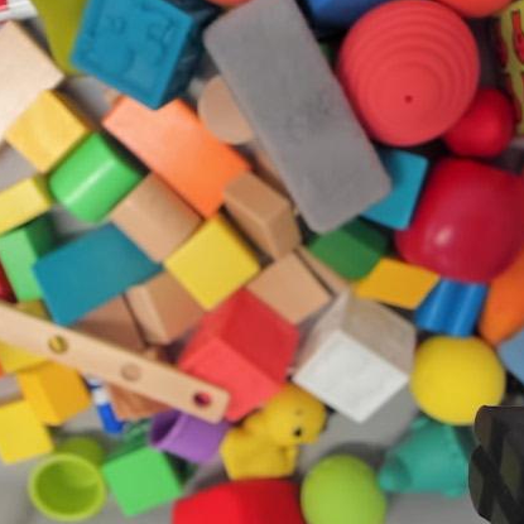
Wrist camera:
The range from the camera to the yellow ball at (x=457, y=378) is 42.1 cm.
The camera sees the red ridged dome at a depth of 34.0 cm.
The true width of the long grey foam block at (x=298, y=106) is 5.1 cm.
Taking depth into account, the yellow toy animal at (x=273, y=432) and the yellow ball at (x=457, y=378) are 13.2 cm apart.
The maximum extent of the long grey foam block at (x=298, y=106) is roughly 12.9 cm.
